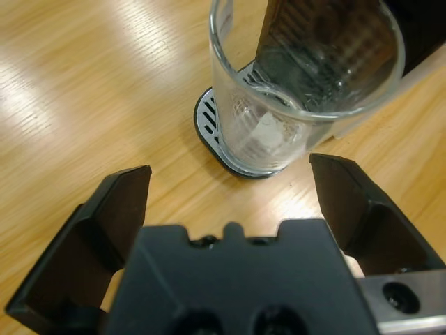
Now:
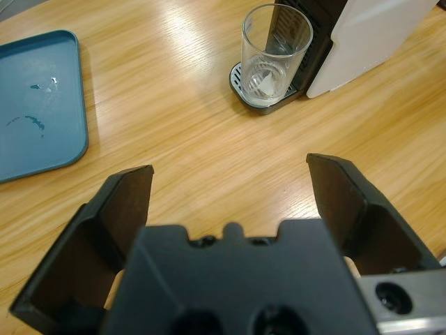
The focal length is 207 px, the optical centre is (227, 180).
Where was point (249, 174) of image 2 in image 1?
hidden
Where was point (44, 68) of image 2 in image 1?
out of view
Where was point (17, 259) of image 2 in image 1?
out of view
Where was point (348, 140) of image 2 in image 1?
[404, 205]
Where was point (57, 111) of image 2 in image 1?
out of view
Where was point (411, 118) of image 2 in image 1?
out of view
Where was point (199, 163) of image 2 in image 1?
hidden
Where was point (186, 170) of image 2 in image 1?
hidden
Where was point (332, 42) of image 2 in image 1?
[429, 57]
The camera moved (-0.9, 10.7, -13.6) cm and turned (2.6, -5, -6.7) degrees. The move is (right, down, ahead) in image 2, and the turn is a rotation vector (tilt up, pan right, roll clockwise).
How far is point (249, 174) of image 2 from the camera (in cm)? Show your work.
In image 1: hidden, so can't triangulate
Depth ~ 28.1 cm
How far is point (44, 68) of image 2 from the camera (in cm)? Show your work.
In image 1: out of view, so can't triangulate
Depth ~ 31.2 cm
